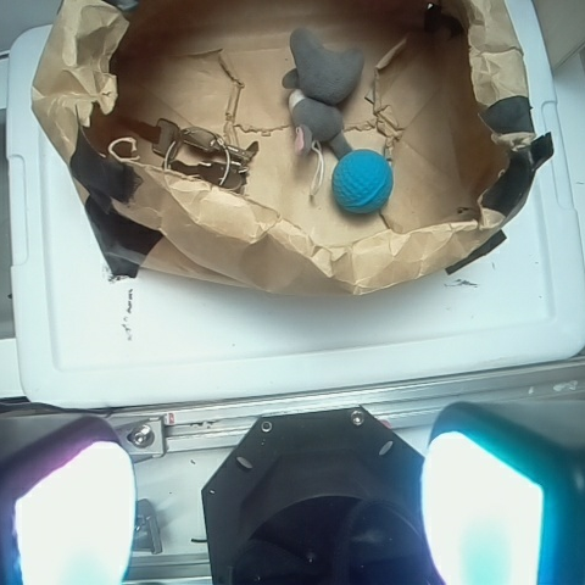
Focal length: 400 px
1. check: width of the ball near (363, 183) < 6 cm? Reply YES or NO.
YES
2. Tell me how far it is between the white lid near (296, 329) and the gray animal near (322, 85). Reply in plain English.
16 cm
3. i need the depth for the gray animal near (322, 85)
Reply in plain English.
26 cm, roughly.
